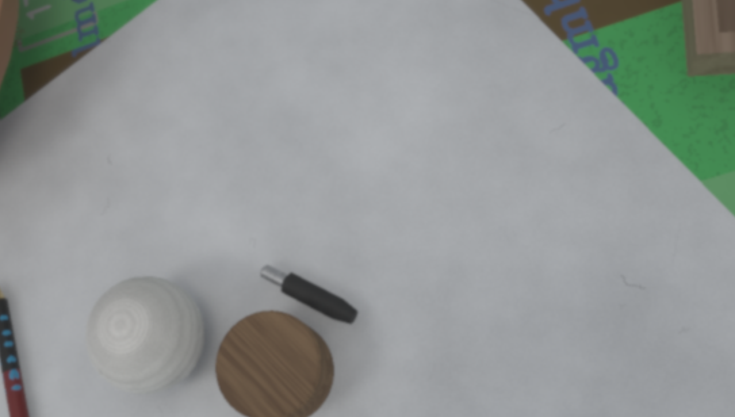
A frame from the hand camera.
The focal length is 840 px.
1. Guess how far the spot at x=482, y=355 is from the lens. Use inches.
It's 11.8 in away.
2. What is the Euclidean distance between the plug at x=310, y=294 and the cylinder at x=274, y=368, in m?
It's about 0.034 m.
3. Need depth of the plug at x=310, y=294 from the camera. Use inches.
About 12.1 in.
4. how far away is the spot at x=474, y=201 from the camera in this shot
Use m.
The spot at x=474, y=201 sits about 0.318 m away.
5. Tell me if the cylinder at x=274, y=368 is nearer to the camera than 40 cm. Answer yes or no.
yes
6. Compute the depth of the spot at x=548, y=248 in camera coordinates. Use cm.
It's roughly 30.8 cm from the lens.
